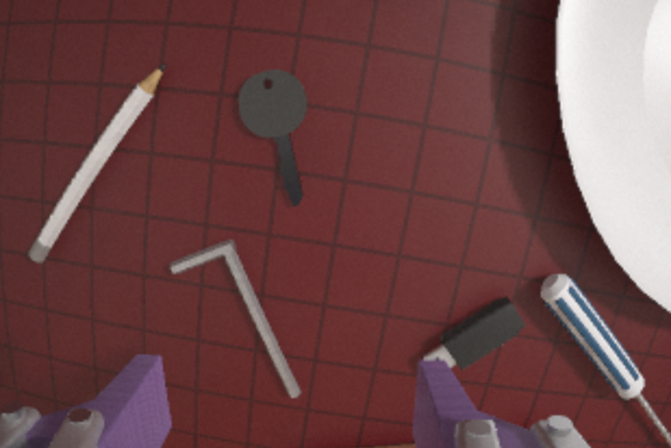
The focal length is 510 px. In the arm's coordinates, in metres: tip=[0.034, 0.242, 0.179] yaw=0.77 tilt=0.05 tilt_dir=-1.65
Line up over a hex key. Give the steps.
Hex key: at (248, 299)
Going straight down, the gripper lands at: (317, 263)
Offset right in the picture ≈ -0.028 m
Offset up in the picture ≈ -0.015 m
Picture right, in the arm's axes = (cos(yaw), sin(yaw)) = (cos(0.77), sin(0.77)) = (0.718, 0.696)
Picture up, in the arm's axes = (-sin(yaw), cos(yaw)) = (-0.696, 0.718)
Move = offset right × picture right + offset up × picture up = -0.028 × (0.718, 0.696) + (-0.015) × (-0.696, 0.718) = (-0.010, -0.030) m
Goal = tip + move = (0.034, 0.242) + (-0.010, -0.030) = (0.024, 0.212) m
Length of the move = √((-0.010)² + (-0.030)²) = 0.032 m
Already lined up (within 0.02 m)? 0.032 ≥ 0.02, so no
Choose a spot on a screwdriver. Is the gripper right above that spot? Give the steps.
Screwdriver: at (600, 344)
Going straight down, the gripper lands at: (317, 263)
Offset right in the picture ≈ 0.121 m
Offset up in the picture ≈ -0.027 m
Picture right, in the arm's axes = (cos(yaw), sin(yaw)) = (cos(0.77), sin(0.77)) = (0.718, 0.696)
Picture up, in the arm's axes = (-sin(yaw), cos(yaw)) = (-0.696, 0.718)
Move = offset right × picture right + offset up × picture up = 0.121 × (0.718, 0.696) + (-0.027) × (-0.696, 0.718) = (0.106, 0.065) m
Goal = tip + move = (0.034, 0.242) + (0.106, 0.065) = (0.140, 0.307) m
Length of the move = √(0.106² + 0.065²) = 0.124 m
Lined up (within 0.02 m)? 0.124 ≥ 0.02, so no
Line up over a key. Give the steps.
Key: at (276, 118)
Going straight down, the gripper lands at: (317, 263)
Offset right in the picture ≈ -0.016 m
Offset up in the picture ≈ 0.058 m
Picture right, in the arm's axes = (cos(yaw), sin(yaw)) = (cos(0.77), sin(0.77)) = (0.718, 0.696)
Picture up, in the arm's axes = (-sin(yaw), cos(yaw)) = (-0.696, 0.718)
Move = offset right × picture right + offset up × picture up = -0.016 × (0.718, 0.696) + 0.058 × (-0.696, 0.718) = (-0.052, 0.031) m
Goal = tip + move = (0.034, 0.242) + (-0.052, 0.031) = (-0.018, 0.273) m
Length of the move = √((-0.052)² + 0.031²) = 0.061 m
Already lined up (within 0.02 m)? 0.061 ≥ 0.02, so no
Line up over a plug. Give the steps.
Plug: at (478, 336)
Going straight down, the gripper lands at: (317, 263)
Offset right in the picture ≈ 0.067 m
Offset up in the picture ≈ -0.026 m
Picture right, in the arm's axes = (cos(yaw), sin(yaw)) = (cos(0.77), sin(0.77)) = (0.718, 0.696)
Picture up, in the arm's axes = (-sin(yaw), cos(yaw)) = (-0.696, 0.718)
Move = offset right × picture right + offset up × picture up = 0.067 × (0.718, 0.696) + (-0.026) × (-0.696, 0.718) = (0.066, 0.028) m
Goal = tip + move = (0.034, 0.242) + (0.066, 0.028) = (0.100, 0.270) m
Length of the move = √(0.066² + 0.028²) = 0.072 m
Already lined up (within 0.02 m)? 0.072 ≥ 0.02, so no
